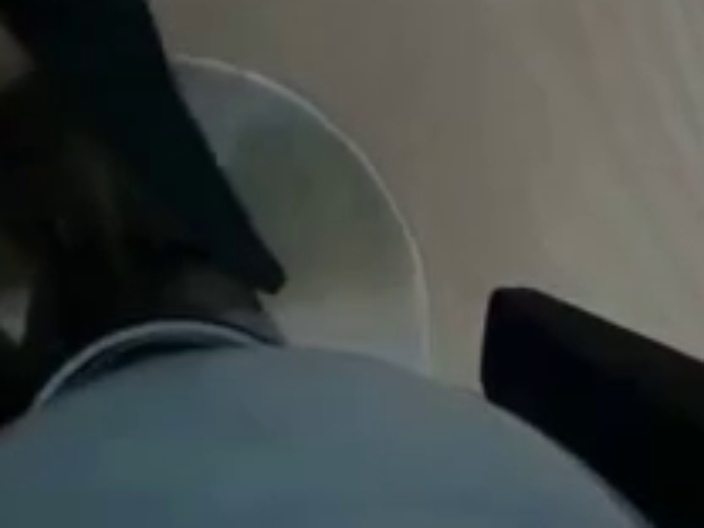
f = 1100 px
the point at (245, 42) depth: 199 millimeters
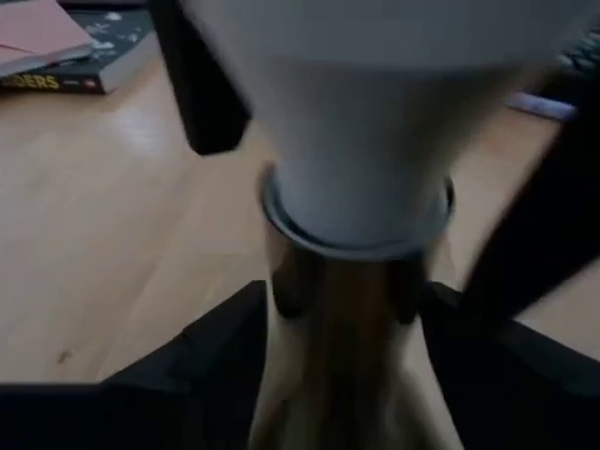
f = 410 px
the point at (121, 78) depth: 345 millimeters
